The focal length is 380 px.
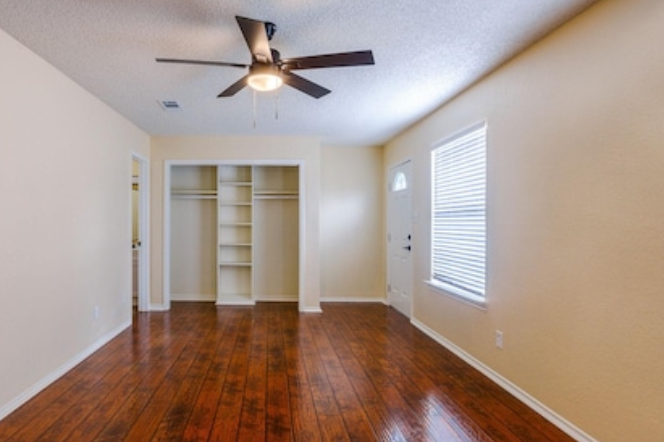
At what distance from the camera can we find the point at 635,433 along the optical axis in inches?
84.0

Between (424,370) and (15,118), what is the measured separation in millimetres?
3653

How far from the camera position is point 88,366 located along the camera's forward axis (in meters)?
2.94

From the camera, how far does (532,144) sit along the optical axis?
9.48ft

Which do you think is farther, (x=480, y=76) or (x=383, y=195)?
(x=383, y=195)

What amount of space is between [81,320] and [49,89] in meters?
1.98

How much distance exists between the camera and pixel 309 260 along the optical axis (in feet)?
17.7

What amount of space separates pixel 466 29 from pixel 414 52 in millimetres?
376

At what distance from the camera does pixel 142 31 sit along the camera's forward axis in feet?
7.24

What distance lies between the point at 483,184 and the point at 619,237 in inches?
53.7

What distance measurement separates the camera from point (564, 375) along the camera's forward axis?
258 centimetres

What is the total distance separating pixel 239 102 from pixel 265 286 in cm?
321

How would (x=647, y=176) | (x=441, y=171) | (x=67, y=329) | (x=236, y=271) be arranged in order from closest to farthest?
(x=647, y=176)
(x=67, y=329)
(x=441, y=171)
(x=236, y=271)

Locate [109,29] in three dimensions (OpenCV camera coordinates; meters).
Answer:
(-1.40, -1.19, 2.15)

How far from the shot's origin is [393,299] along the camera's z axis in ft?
19.5

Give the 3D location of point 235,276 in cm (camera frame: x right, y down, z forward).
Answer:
(-159, 88, 584)

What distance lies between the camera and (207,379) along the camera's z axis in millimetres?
2884

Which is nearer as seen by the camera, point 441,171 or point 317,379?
point 317,379

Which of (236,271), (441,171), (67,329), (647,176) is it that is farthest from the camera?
(236,271)

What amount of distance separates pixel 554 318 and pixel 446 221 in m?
1.71

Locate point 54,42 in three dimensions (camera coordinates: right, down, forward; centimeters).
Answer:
(-187, -120, 224)

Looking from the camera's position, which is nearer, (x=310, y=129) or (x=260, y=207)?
(x=310, y=129)

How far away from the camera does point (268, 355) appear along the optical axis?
3.55 meters
